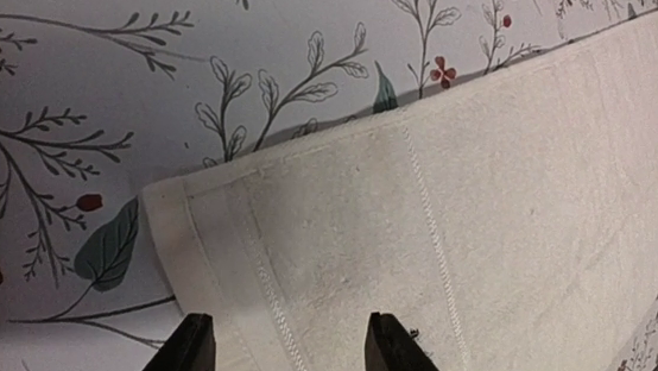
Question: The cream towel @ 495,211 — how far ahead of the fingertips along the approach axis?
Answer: 7.5 cm.

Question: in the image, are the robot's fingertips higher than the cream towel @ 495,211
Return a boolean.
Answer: False.

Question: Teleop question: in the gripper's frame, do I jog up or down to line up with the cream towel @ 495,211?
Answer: Down.

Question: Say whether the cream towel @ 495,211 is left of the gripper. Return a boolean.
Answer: False

